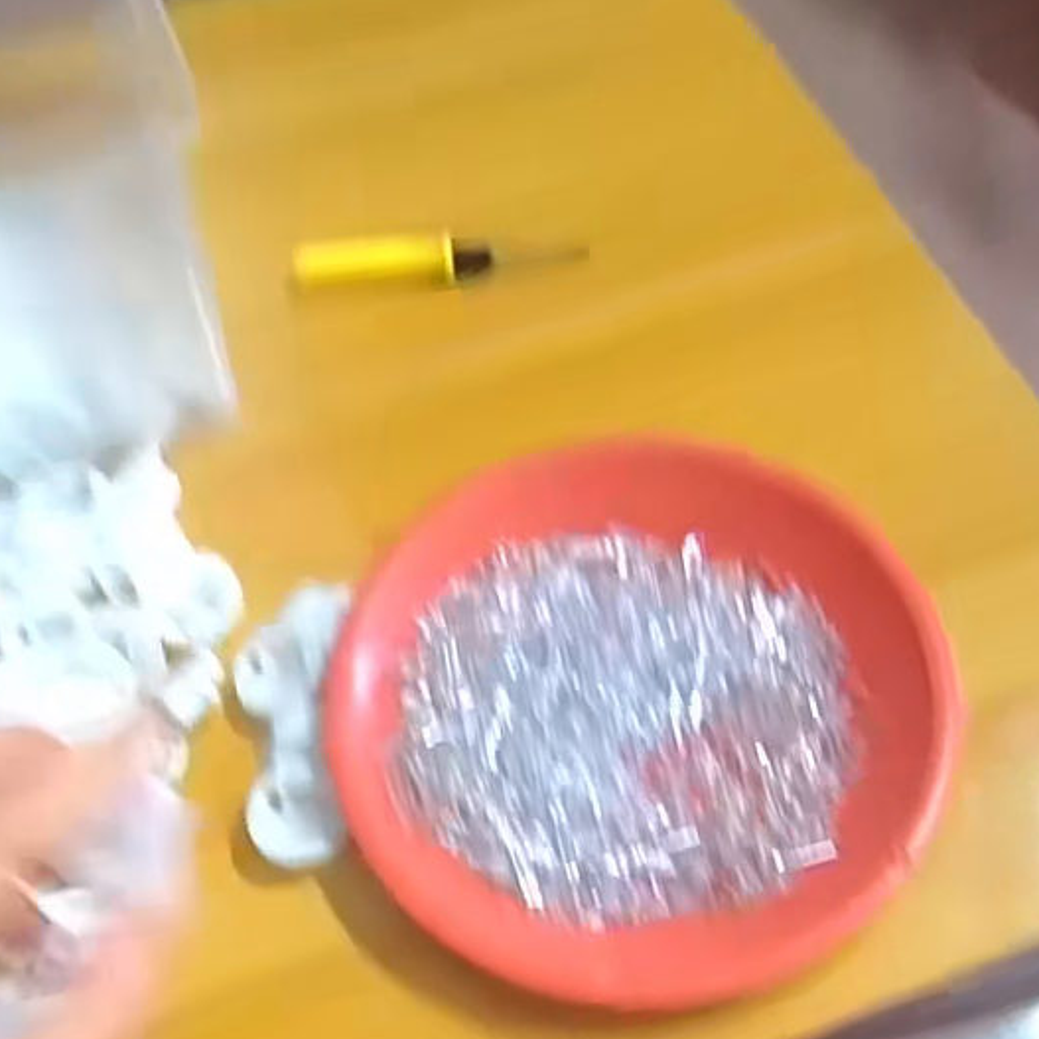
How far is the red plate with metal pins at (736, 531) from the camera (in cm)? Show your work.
Edges: (322, 725), (961, 725)
True size across the view ≈ 20.9 cm
Size in pixels = 961 - 322 = 639 px
Focal length ≈ 1160 px
Depth = focal length × true size / size in pixels = 1160 × 20.9 / 639 = 37.9 cm
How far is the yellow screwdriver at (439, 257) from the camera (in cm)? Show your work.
Edges: (291, 264), (589, 255)
True size across the view ≈ 12.8 cm
Size in pixels = √((589 - 291)² + (264 - 255)²) = 298 px
Depth = focal length × true size / size in pixels = 1160 × 12.8 / 298 = 49.8 cm
